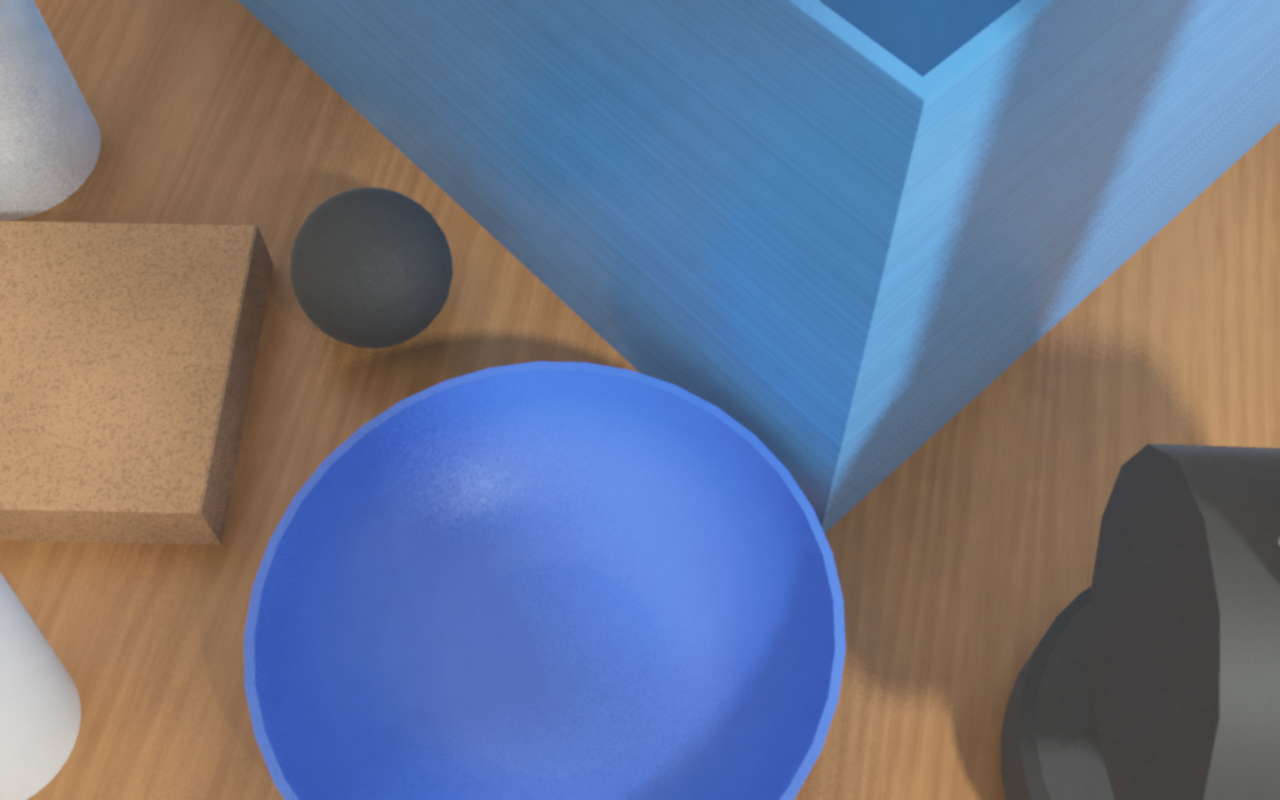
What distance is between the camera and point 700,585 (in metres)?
0.469

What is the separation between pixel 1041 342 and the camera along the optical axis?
52.3cm

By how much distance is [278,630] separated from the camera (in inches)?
17.08

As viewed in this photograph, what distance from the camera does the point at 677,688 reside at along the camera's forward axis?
45.5 cm

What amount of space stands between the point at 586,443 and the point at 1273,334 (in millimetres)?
256

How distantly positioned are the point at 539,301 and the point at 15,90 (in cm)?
20.1

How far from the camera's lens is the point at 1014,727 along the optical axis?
1.405 feet

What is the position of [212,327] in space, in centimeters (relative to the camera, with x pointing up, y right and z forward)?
(2.5, -14.9, 49.8)

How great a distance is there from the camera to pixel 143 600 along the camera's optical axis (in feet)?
1.565

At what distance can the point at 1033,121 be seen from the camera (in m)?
0.353

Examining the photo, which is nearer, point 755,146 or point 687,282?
point 755,146

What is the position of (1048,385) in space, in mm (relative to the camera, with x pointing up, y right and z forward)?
(5, 147, 514)

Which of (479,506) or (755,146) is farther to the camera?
(479,506)

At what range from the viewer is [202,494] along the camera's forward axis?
466 millimetres

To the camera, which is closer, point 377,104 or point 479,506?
point 479,506

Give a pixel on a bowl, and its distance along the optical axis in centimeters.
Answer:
(546, 602), 47.1 centimeters

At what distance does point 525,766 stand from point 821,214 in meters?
0.200

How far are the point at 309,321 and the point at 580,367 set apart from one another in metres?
0.124
